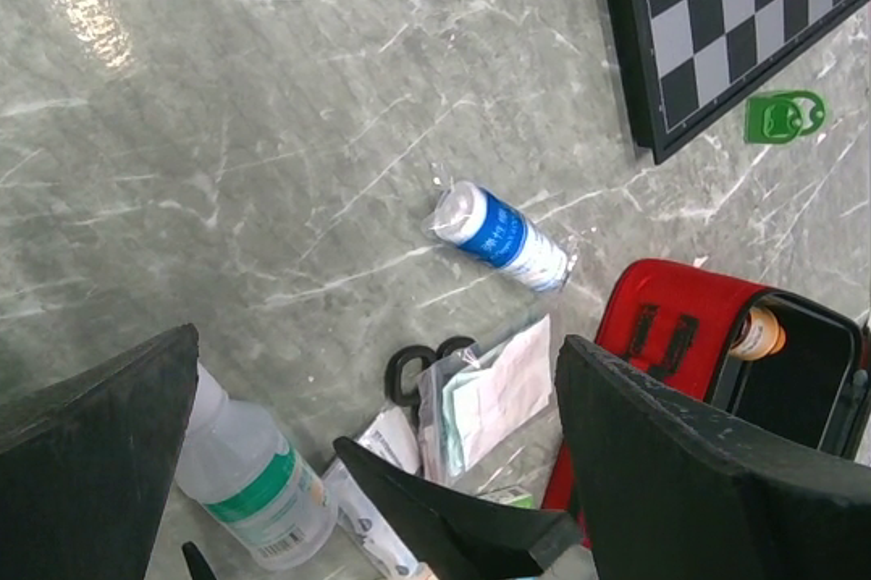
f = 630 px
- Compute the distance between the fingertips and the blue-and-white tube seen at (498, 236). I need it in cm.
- My estimate: 17.9 cm.
